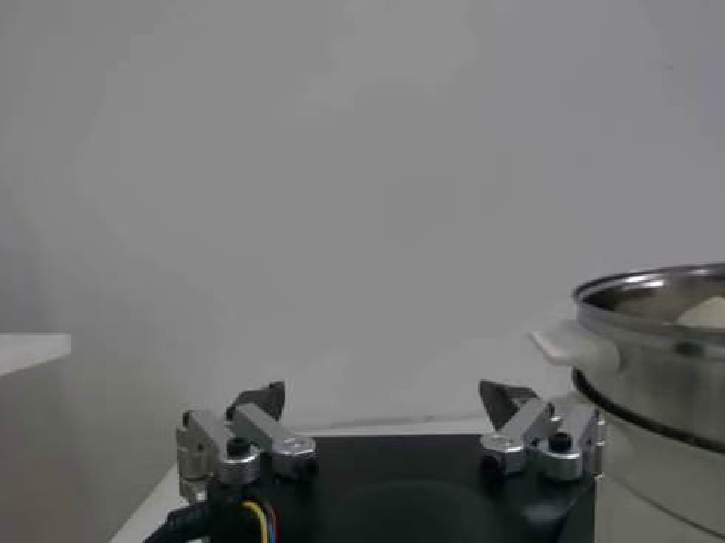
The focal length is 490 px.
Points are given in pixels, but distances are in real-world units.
Give an estimate of the distance between the spot at pixel (459, 402) and the spot at pixel (408, 356). Round it. 10 centimeters
Give an estimate of the distance between the spot at pixel (238, 388) and the spot at pixel (24, 230). Round it. 38 centimeters
Give an estimate of the distance between the spot at pixel (613, 437) and the spot at pixel (457, 334). Round it. 36 centimeters
What's the depth of the spot at pixel (459, 402) in this frame? Round it. 70 centimeters
Nearer to camera: the spot at pixel (408, 356), or the spot at pixel (613, 437)? the spot at pixel (613, 437)
Give me the depth of the spot at pixel (483, 312). Round it. 68 centimeters
How far away does the spot at pixel (238, 388) sit from the point where this was shot? Round it. 71 centimeters
what depth is the spot at pixel (457, 334) at
Round it. 69 centimeters
